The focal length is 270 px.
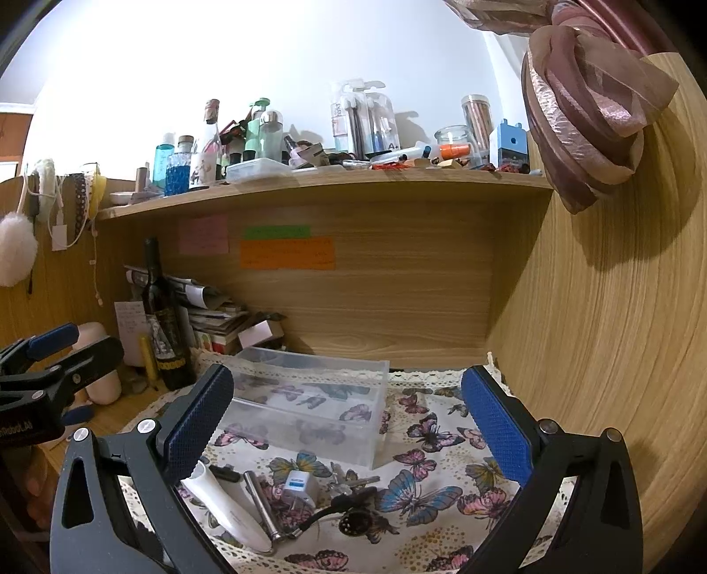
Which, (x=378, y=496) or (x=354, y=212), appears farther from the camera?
(x=354, y=212)

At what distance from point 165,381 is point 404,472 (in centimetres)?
45.3

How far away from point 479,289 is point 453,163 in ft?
0.99

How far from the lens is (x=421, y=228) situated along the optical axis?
48.9 cm

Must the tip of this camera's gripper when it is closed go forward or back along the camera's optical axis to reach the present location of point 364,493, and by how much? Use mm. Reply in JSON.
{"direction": "forward", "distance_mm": 115}

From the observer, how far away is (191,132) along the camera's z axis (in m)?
0.52

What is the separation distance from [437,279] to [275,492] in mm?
446

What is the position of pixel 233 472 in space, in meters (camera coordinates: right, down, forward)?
(-0.139, 0.219, 0.260)

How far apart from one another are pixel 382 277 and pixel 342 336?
0.482 ft

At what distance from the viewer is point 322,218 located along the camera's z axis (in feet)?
1.68

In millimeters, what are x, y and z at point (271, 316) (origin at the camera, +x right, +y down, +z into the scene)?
(-151, 46, 529)

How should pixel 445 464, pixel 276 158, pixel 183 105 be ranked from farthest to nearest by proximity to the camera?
pixel 183 105, pixel 276 158, pixel 445 464

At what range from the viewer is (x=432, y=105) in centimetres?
44.4

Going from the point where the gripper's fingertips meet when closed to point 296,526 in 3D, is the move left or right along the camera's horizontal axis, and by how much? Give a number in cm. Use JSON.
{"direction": "left", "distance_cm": 5.3}

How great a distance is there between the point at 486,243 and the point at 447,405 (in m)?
0.31

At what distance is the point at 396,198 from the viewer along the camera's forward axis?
0.45 m

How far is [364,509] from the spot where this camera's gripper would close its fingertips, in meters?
0.20

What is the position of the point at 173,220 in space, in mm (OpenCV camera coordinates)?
(-423, -179, 553)

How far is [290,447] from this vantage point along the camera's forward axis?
0.31 m

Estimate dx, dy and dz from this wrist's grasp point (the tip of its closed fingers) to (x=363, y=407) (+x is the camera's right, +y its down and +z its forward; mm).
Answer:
(24, 147, 284)

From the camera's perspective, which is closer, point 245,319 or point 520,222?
point 520,222

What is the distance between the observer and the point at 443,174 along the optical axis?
10.63 inches

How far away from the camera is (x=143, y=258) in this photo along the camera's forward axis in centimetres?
51.8

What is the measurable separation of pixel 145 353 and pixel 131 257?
0.22 m

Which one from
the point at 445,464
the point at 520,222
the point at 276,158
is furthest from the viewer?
the point at 276,158

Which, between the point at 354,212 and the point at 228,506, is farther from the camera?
the point at 354,212

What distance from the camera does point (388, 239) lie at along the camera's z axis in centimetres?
50.4
